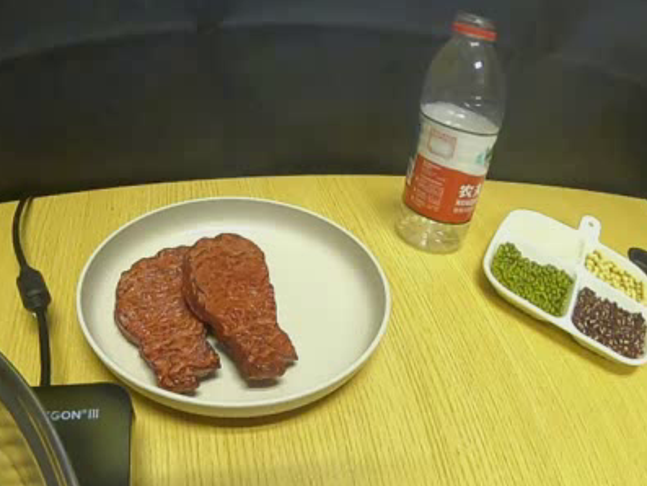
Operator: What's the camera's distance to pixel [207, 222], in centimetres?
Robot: ~42.0 centimetres
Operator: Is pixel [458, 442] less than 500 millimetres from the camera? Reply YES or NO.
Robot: YES
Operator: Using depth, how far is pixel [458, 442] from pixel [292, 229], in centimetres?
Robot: ~22.4 centimetres
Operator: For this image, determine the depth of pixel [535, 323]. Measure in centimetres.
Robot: ~39.4 centimetres
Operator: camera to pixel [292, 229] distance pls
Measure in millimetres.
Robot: ~425 millimetres
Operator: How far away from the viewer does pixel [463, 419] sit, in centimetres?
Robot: ~30.7 centimetres
